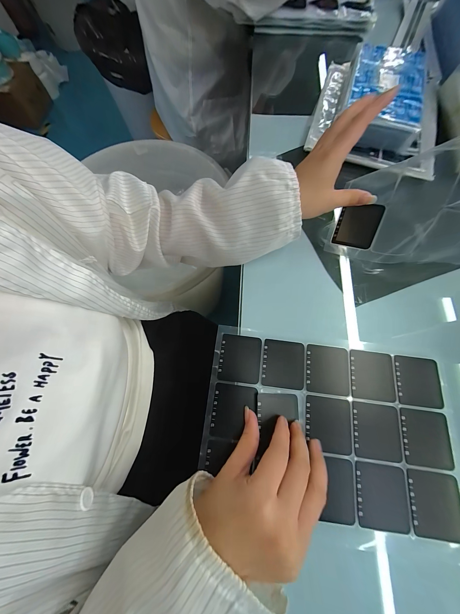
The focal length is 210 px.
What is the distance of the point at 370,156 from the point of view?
352mm

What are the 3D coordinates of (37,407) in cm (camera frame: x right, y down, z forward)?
(-16.5, 8.6, 18.5)

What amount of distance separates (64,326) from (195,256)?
7.43 inches

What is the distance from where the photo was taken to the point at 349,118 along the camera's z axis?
24.1cm

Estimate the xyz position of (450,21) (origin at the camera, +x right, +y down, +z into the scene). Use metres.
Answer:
(0.463, -0.599, 0.451)

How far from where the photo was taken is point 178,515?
0.170 meters

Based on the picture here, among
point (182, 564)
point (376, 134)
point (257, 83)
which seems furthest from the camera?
point (257, 83)

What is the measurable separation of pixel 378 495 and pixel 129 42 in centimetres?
167.0

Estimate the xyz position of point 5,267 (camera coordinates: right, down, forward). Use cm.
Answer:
(-16.2, -2.9, 15.5)

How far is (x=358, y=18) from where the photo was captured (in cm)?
45.7

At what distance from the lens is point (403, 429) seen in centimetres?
23.9

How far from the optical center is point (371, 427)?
24.0 centimetres

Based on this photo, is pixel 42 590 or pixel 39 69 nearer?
pixel 42 590

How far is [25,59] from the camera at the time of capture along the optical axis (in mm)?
1390

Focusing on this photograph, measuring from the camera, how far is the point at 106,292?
9.29 inches

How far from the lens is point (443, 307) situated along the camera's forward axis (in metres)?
0.340

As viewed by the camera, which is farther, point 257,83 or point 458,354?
point 257,83

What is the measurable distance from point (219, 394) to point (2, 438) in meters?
0.184

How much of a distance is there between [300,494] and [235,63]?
1109 mm

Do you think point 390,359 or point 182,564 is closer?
point 182,564

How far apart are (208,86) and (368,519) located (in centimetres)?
102.0

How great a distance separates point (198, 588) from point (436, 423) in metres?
0.275

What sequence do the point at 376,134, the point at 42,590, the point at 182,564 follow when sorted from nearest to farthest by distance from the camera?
the point at 182,564 < the point at 42,590 < the point at 376,134
